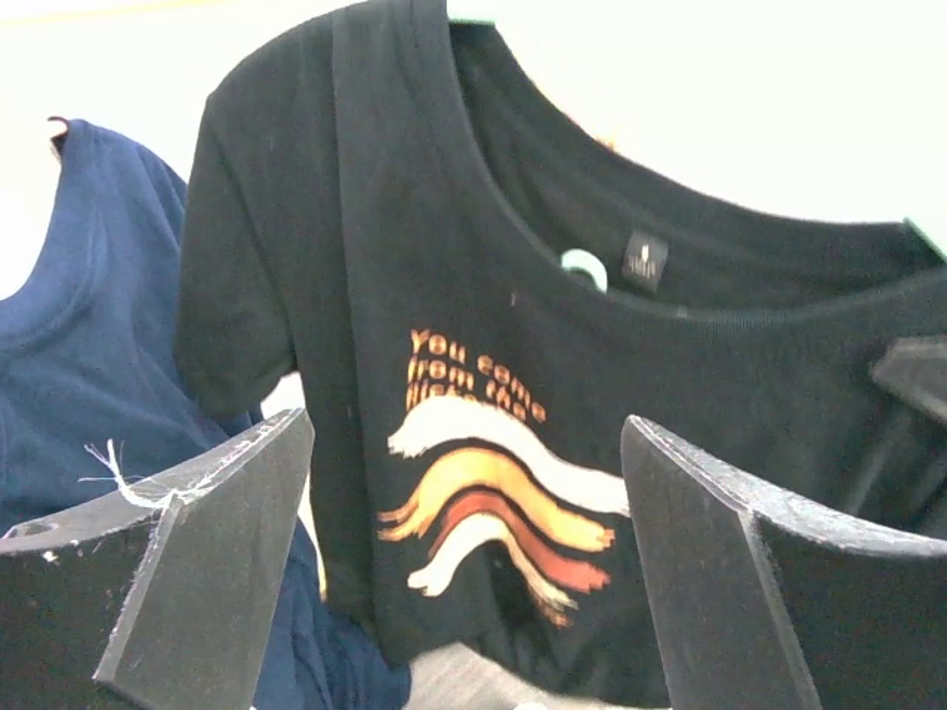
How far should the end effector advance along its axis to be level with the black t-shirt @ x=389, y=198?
12.5 cm in the pointing direction.

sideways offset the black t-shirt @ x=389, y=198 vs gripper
Best guess: 3.3 cm to the left.

